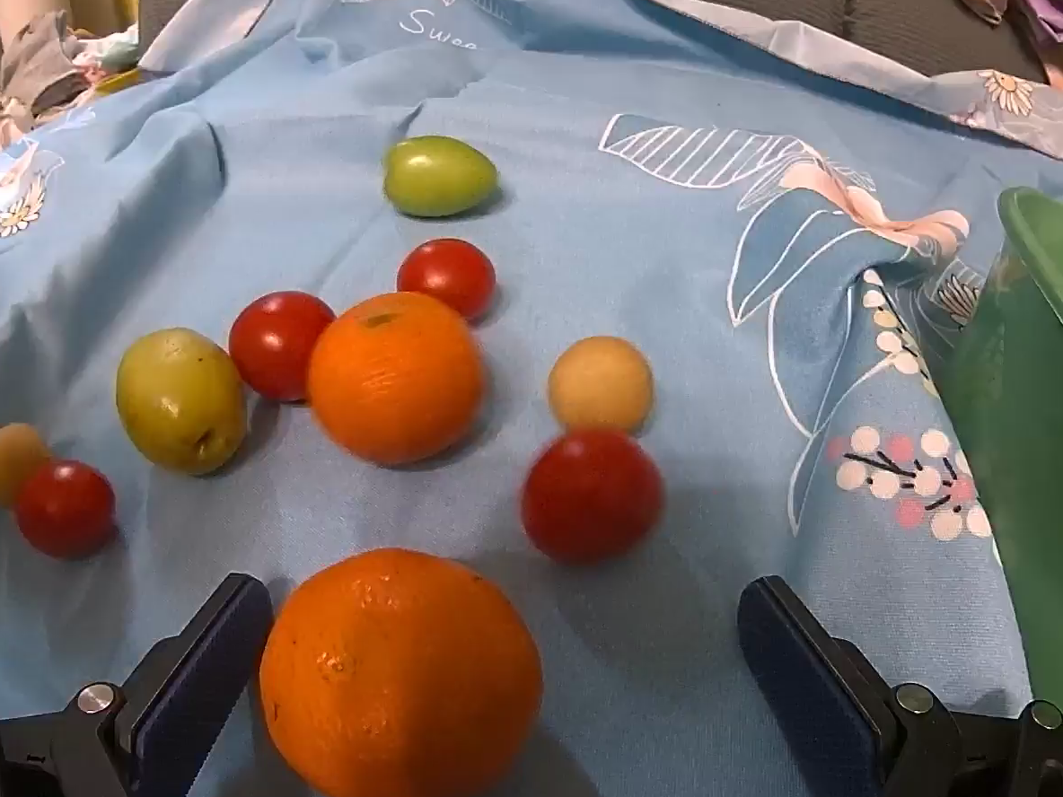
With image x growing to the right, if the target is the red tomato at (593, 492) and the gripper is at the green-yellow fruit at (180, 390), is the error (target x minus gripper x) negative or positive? Positive
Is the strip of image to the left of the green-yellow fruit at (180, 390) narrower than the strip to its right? Yes
